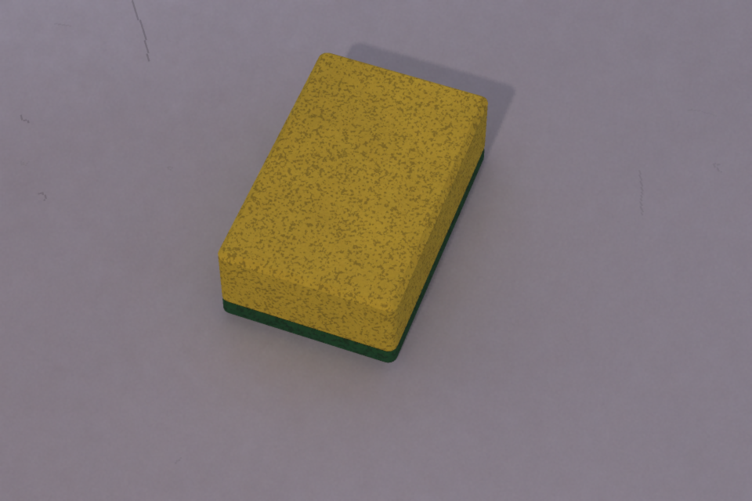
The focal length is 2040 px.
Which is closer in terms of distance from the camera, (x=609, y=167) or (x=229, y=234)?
(x=229, y=234)

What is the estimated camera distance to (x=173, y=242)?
0.707 metres

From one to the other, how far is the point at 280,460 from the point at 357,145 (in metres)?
0.112

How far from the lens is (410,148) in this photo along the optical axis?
0.689 meters

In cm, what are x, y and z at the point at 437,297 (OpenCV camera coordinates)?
(2.1, 1.6, 69.3)

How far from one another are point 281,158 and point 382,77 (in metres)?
0.049

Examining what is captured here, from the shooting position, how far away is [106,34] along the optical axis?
30.05 inches

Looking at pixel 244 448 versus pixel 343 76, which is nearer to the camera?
pixel 244 448

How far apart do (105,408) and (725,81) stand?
26.0cm

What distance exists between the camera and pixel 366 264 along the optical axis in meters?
0.660

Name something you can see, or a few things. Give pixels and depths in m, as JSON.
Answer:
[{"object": "sponge", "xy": [354, 207], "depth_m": 0.674}]

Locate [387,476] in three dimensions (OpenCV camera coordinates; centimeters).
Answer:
(0.4, 7.2, 65.2)

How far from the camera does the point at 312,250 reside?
664 millimetres

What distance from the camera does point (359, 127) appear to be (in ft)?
2.277

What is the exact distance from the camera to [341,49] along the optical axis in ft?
2.490

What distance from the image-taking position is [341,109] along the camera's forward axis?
69.9 cm

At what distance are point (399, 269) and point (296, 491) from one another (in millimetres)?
79

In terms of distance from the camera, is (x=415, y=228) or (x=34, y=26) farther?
(x=34, y=26)
